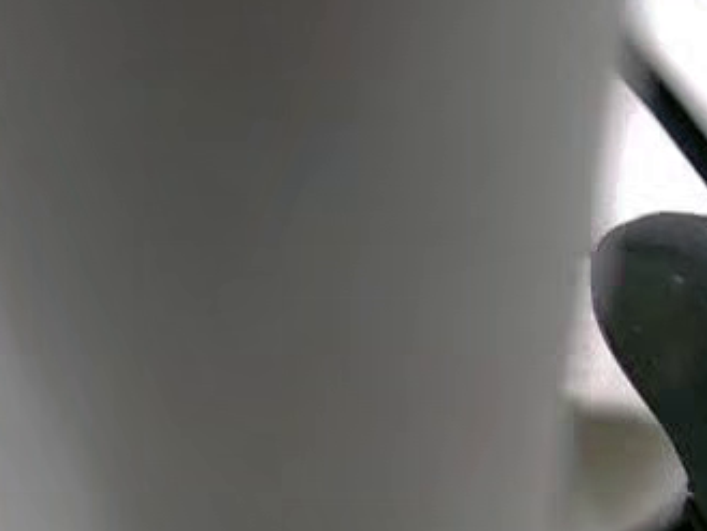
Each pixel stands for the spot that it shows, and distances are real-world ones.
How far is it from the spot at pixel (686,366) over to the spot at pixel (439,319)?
Best guess: 3.2 centimeters.
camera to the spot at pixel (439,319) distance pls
Maybe 6.2 centimeters.
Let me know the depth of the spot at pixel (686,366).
Estimated at 8.3 centimeters.
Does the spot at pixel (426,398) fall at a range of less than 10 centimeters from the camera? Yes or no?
Yes.
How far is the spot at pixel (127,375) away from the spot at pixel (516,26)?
Just about 4.3 centimeters.
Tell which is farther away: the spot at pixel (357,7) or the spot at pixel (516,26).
That's the spot at pixel (516,26).
